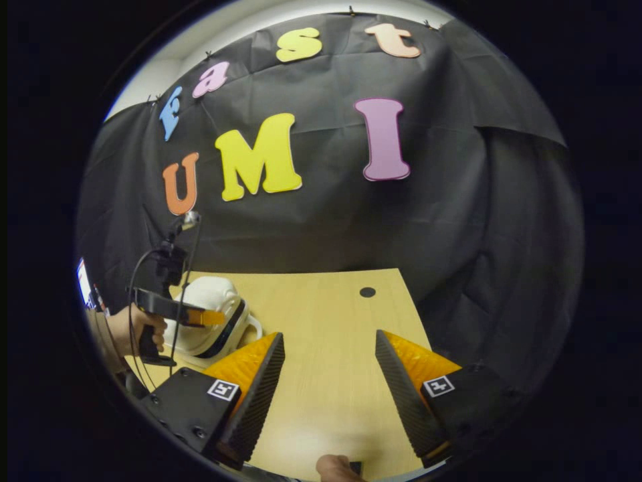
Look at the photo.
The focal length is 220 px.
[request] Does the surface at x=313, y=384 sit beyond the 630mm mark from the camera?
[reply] no
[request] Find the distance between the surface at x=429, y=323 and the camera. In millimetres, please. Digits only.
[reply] 932
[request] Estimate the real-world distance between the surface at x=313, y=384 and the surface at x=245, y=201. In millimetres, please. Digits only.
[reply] 717
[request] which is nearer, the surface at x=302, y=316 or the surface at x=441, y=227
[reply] surface at x=302, y=316
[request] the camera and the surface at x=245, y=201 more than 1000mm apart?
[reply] no
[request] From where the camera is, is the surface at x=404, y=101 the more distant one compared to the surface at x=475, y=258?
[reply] no
